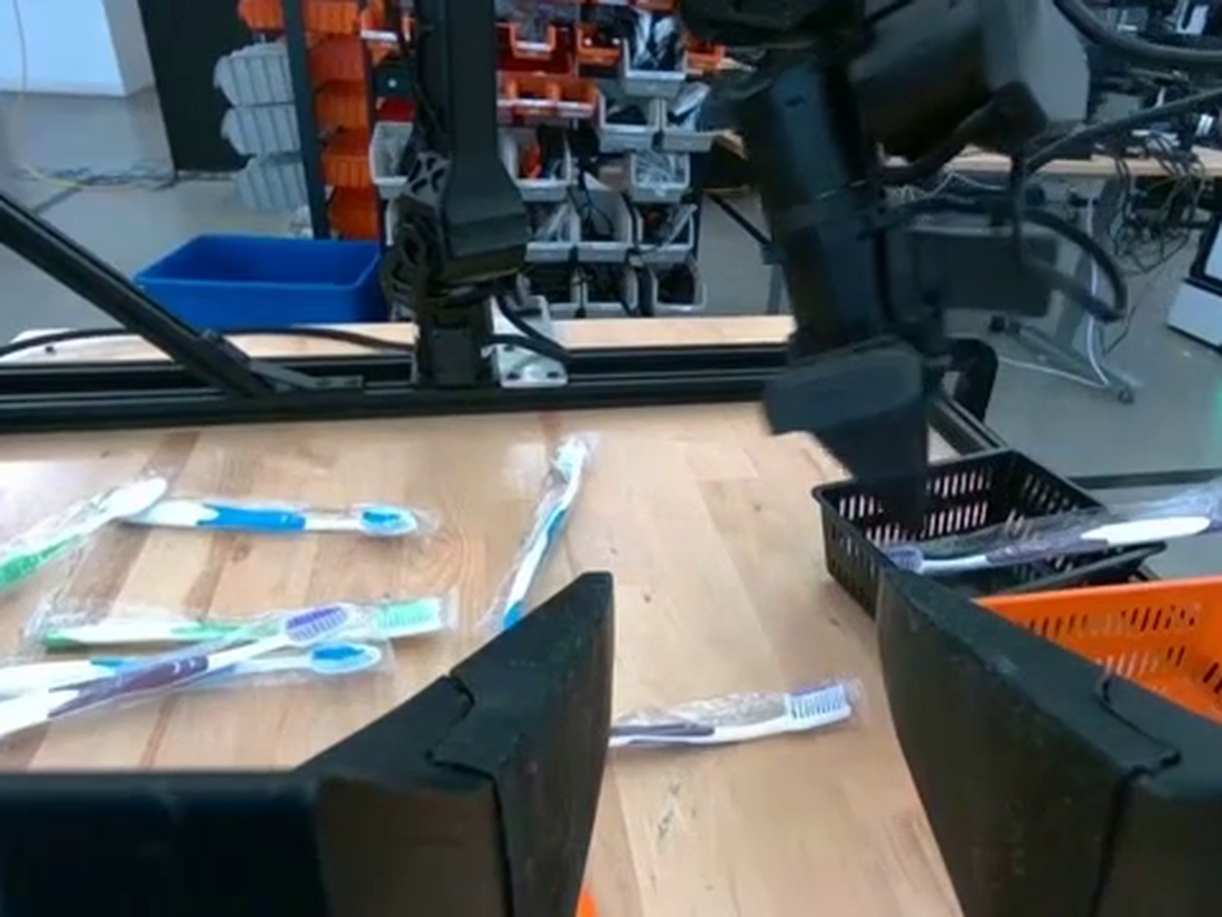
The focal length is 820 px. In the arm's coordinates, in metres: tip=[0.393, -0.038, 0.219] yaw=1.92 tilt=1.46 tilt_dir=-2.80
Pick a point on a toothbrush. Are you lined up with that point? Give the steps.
Toothbrush: at (1067, 538)
Where the gripper would land if lowered vertically: below the image
Offset right in the image: about 0.208 m
Offset up in the image: about 0.277 m
Image right, in the arm's axes = (cos(yaw), sin(yaw)) = (cos(1.92), sin(1.92)) = (-0.342, 0.940)
Image up, in the arm's axes = (-sin(yaw), cos(yaw)) = (-0.940, -0.342)
Move = offset right * image right + offset up * image up = 0.208 * (-0.342, 0.940) + 0.277 * (-0.940, -0.342) = (-0.332, 0.101) m
Goal = tip + move = (0.393, -0.038) + (-0.332, 0.101) = (0.061, 0.063) m
Distance to move = sqrt((-0.332)^2 + 0.101^2) = 0.347 m
Lined up (within 0.02 m)? 0.347 >= 0.02, so no
